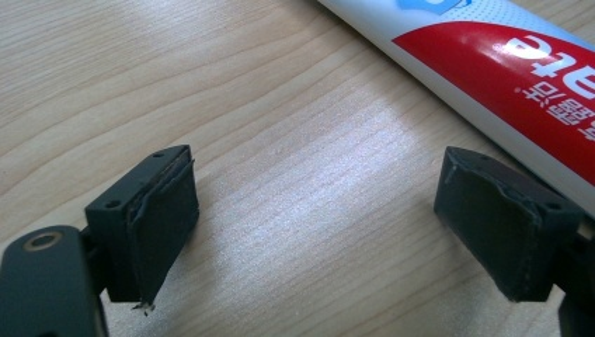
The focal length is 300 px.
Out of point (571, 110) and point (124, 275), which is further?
point (571, 110)

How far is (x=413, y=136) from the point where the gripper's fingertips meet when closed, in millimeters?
40

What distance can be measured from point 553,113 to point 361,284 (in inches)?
3.15

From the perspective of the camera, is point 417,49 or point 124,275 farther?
point 417,49

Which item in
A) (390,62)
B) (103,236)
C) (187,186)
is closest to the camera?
(103,236)

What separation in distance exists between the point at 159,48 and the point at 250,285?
10.8cm

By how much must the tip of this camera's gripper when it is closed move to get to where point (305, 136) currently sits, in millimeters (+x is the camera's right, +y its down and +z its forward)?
(-7, -18, 4)

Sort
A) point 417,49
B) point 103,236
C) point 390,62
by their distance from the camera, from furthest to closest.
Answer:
1. point 390,62
2. point 417,49
3. point 103,236

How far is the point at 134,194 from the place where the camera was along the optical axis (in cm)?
6.4

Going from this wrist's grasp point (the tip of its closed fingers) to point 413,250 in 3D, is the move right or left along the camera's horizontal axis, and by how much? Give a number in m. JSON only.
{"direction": "right", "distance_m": 0.028}

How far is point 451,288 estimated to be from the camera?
0.095 metres

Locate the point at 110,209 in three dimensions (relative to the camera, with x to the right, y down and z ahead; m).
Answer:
(-0.036, 0.008, 0.059)

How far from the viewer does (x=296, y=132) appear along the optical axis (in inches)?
4.61

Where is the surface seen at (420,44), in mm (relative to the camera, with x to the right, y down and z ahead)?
(46, -46, 111)

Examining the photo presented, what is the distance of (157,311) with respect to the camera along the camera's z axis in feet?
0.297

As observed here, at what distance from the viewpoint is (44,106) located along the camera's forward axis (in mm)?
120

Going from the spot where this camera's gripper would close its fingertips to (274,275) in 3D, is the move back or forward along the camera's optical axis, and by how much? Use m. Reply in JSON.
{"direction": "back", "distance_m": 0.017}

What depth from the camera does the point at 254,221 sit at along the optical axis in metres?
0.103

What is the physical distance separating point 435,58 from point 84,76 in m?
0.140

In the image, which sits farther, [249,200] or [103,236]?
[249,200]

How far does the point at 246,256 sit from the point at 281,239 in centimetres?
1.2

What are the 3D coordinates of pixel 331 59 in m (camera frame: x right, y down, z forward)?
(0.016, -0.047, 0.133)

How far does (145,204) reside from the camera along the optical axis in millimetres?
66

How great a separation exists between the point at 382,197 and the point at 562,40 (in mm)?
77

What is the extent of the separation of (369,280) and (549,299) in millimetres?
52

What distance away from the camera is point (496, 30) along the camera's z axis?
10.1 centimetres

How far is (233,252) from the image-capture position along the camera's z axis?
0.098m
